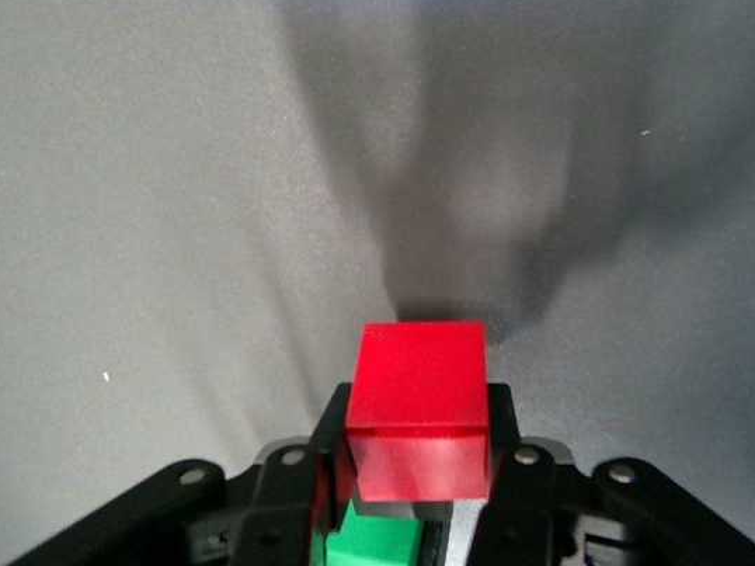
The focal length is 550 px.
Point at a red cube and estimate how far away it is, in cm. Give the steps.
Pixel: (417, 409)
Opposite edges: (418, 322), (418, 502)
Apparent span = 502 - 322 = 180 px
Real span ≈ 4.6 cm
Depth = focal length · real span / apparent span = 550 · 4.6 / 180 = 14.1 cm
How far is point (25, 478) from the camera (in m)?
0.25
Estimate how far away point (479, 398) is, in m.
0.13
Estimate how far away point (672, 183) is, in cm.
14.4
